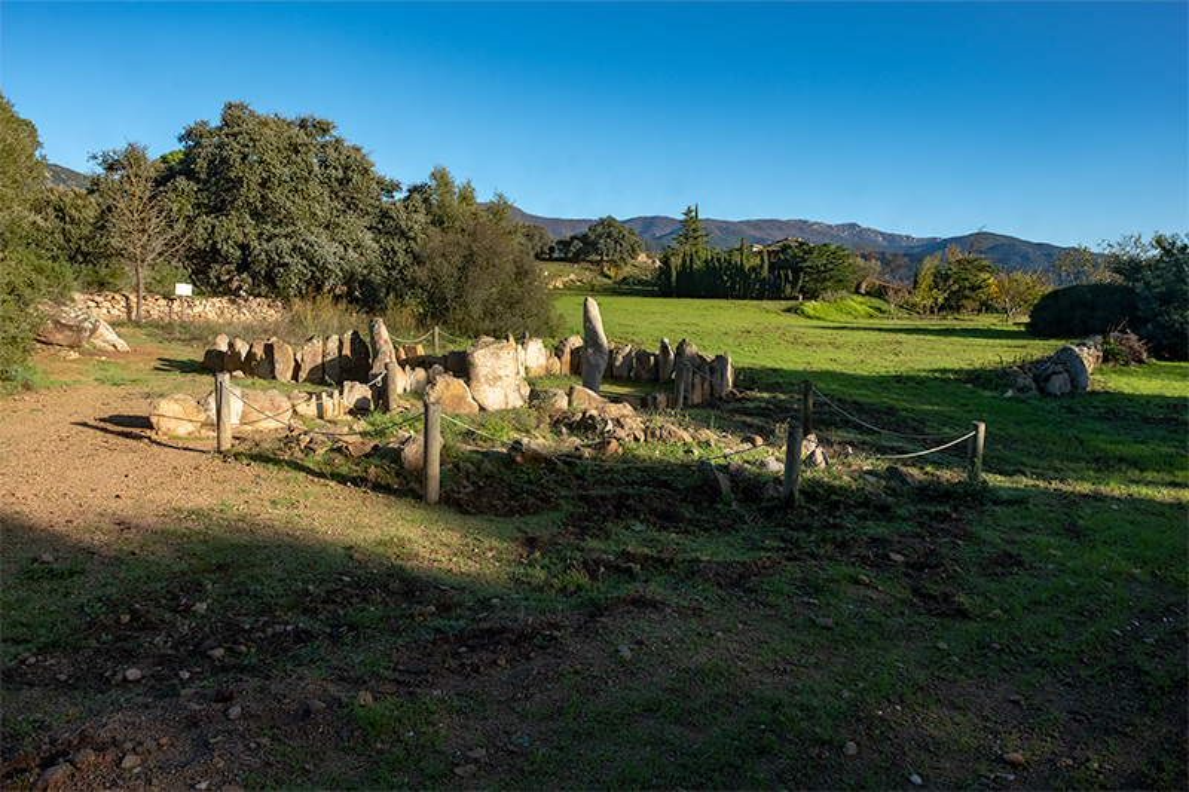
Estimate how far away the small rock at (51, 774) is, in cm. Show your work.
Endpoints: (34, 789), (70, 764)
Physical size ≈ 19.2 cm
Size in pixels = √((70 - 34)² + (789 - 764)²) = 44 px
Focal length ≈ 770 px
Depth = focal length × physical size / size in pixels = 770 × 19.2 / 44 = 336.0 cm
